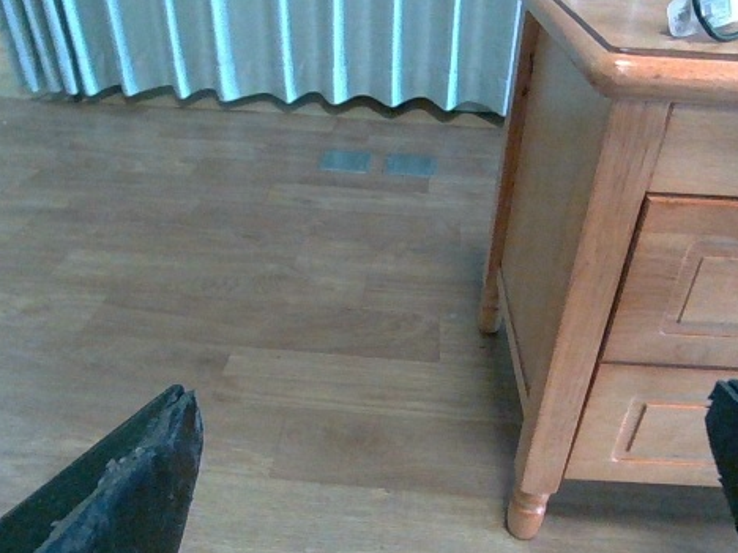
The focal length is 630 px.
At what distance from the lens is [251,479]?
2.428 ft

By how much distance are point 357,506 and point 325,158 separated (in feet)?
3.417

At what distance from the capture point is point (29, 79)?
1901 mm

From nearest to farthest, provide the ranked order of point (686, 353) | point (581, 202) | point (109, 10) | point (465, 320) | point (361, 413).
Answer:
point (581, 202), point (686, 353), point (361, 413), point (465, 320), point (109, 10)

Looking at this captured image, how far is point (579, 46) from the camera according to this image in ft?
1.343

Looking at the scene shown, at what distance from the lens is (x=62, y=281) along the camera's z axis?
3.585 ft

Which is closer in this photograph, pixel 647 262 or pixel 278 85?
pixel 647 262

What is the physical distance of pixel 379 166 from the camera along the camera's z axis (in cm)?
155.3

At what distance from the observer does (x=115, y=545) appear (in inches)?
2.92

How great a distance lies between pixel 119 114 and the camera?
1.837 metres

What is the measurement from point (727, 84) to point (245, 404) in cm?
67.6

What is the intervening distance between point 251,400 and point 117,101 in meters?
1.423

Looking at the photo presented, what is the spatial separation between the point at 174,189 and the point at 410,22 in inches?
32.93

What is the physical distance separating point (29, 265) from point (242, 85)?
0.967 m

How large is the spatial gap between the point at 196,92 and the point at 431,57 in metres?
0.719

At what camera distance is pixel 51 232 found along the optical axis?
1.238 meters

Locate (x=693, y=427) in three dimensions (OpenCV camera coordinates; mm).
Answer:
(292, 136, 552)

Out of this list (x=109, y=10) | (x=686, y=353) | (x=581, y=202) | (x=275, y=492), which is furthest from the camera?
(x=109, y=10)

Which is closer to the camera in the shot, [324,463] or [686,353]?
[686,353]

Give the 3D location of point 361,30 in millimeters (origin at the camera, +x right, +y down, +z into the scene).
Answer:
(-19, -695, 1783)

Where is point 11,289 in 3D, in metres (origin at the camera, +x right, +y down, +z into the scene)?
(-0.599, 0.021, 1.067)

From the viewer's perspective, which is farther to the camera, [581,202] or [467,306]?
[467,306]

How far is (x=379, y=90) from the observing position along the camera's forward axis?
1.868 metres
